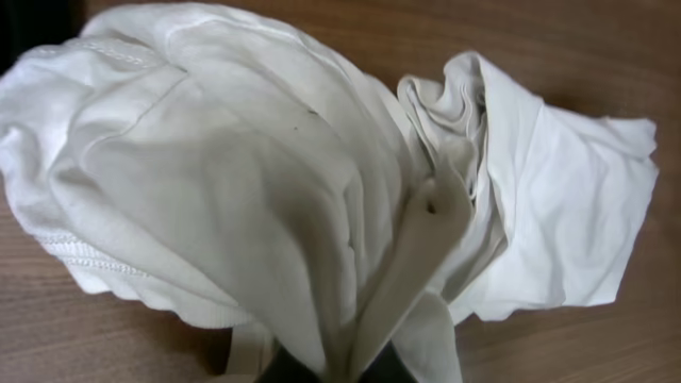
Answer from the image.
What distance is the surface at (152, 18) from the camera at?
(A) 29.1 centimeters
(B) 14.4 centimeters
Answer:
(B) 14.4 centimeters
Give me the depth of the surface at (492, 359).
(A) 26.6 centimeters
(B) 51.4 centimeters
Answer:
(A) 26.6 centimeters
Looking at this photo, what's the depth of the surface at (597, 302)?
(A) 43.1 centimeters
(B) 26.4 centimeters
(C) 115.1 centimeters
(D) 70.4 centimeters
Answer:
(B) 26.4 centimeters
how far apart the surface at (137, 33) and the surface at (364, 31)
(A) 8.2 centimeters
(B) 4.2 centimeters
(C) 11.6 centimeters
(D) 5.9 centimeters
Answer:
(C) 11.6 centimeters
What's the range from the camera to the surface at (364, 31)?
(A) 19.8 centimeters
(B) 5.1 centimeters
(C) 10.1 centimeters
Answer:
(A) 19.8 centimeters
